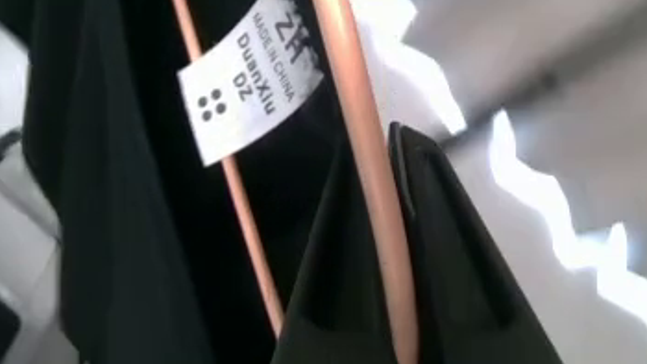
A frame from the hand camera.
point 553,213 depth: 1.300 metres
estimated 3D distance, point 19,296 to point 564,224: 1.056 metres
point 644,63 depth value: 0.918 metres
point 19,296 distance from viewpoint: 0.778 metres
